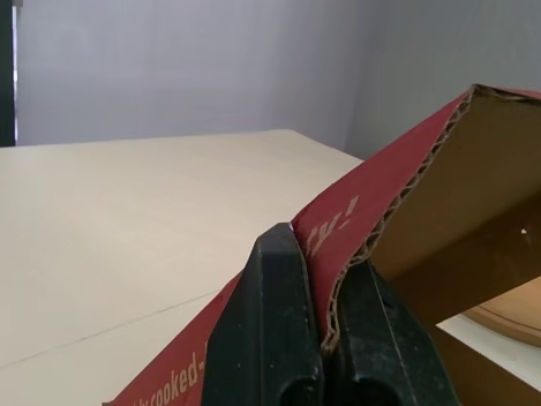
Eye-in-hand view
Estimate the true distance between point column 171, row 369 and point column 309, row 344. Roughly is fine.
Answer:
My estimate is 98 mm.
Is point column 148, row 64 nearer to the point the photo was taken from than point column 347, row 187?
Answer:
No
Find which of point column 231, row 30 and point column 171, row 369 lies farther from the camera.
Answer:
Point column 231, row 30 is further away.
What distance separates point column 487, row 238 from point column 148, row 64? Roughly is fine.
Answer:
About 806 mm.
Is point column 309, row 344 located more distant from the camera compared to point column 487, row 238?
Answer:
No
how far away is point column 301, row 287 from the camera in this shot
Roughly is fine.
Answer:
Close to 68 mm.
